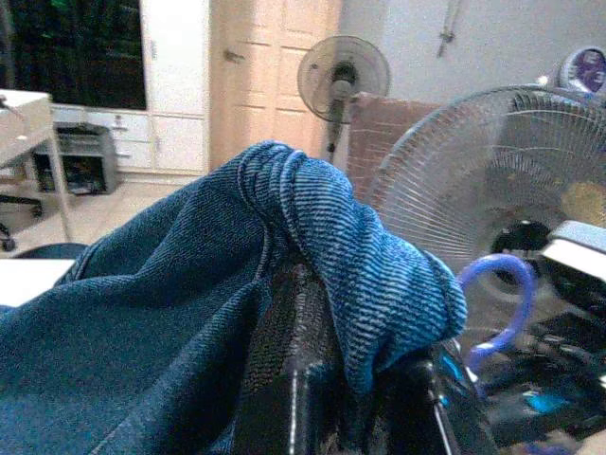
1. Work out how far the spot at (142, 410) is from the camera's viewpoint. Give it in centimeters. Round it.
8
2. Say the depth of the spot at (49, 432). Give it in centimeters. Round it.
11
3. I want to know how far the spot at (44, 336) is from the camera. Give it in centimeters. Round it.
11
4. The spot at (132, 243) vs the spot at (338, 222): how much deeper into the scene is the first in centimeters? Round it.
5
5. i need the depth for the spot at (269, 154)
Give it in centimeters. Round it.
9
